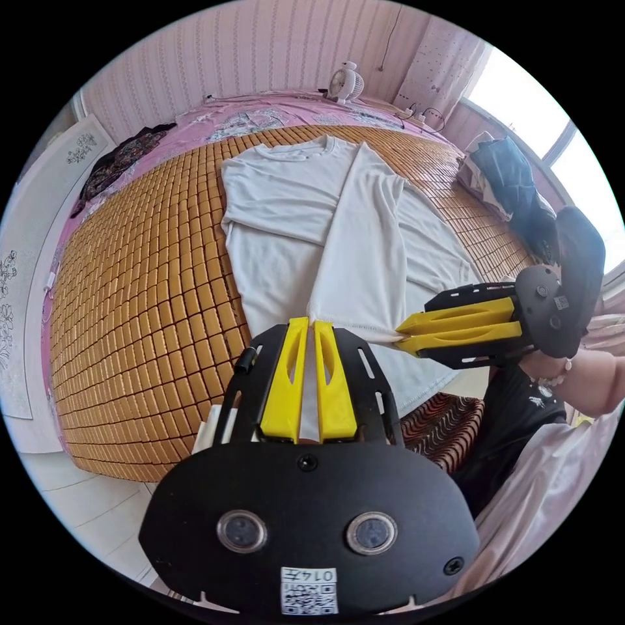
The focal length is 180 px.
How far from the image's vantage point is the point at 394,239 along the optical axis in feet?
0.94

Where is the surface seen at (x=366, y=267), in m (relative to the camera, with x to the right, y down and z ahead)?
(0.079, -0.078, 0.263)

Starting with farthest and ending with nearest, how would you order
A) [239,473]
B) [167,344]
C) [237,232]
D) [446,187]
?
[446,187] → [237,232] → [167,344] → [239,473]

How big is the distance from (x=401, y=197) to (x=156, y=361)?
0.56 m

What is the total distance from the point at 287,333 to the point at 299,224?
232 mm

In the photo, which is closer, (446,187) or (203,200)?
(203,200)

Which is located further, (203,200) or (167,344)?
(203,200)

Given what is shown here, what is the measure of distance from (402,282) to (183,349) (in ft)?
1.09

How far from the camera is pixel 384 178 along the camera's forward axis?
34.6cm

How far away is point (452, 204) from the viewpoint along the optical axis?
14.03 inches

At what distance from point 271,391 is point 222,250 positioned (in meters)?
0.25

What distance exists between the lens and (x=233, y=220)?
252mm

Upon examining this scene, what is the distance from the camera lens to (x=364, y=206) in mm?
304

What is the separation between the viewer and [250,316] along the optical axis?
0.22 metres

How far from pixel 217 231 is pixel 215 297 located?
4.83 inches

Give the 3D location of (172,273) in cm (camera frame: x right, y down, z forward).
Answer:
(-22.3, -7.4, 23.3)

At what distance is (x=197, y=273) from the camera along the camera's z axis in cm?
23.5

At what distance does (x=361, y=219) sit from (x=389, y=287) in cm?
13.5

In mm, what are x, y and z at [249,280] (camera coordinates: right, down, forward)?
(-87, -53, 237)

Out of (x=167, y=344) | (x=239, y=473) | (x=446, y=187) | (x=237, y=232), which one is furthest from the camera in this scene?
(x=446, y=187)

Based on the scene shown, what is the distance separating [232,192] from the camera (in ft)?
0.90

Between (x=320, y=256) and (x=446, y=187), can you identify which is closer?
(x=320, y=256)

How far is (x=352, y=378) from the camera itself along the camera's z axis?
0.08 metres
